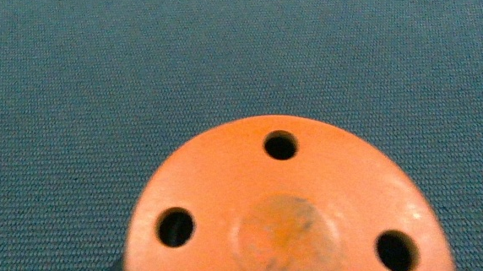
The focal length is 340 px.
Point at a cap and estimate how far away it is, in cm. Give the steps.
Pixel: (293, 232)
Endpoints: (131, 222), (438, 222)
Size in pixels = 438 - 131 = 307 px
Real size ≈ 6.2 cm
Distance = focal length * real size / size in pixels = 340 * 6.2 / 307 = 6.9 cm
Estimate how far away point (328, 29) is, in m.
0.204
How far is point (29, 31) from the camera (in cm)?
21.3
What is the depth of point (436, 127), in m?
0.159
